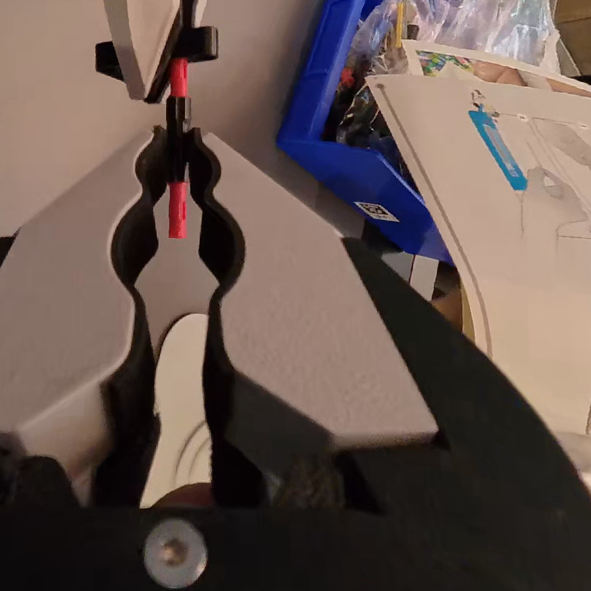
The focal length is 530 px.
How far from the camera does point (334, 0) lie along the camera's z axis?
0.43 m

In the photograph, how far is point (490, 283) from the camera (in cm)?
27.7

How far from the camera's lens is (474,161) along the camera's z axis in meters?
0.32

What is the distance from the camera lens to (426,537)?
6.1 cm

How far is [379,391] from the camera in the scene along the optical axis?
0.08m

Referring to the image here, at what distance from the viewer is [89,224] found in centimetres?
9.0

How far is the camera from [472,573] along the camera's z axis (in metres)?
0.06

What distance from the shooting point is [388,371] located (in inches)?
3.11

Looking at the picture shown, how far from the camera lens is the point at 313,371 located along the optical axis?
77mm
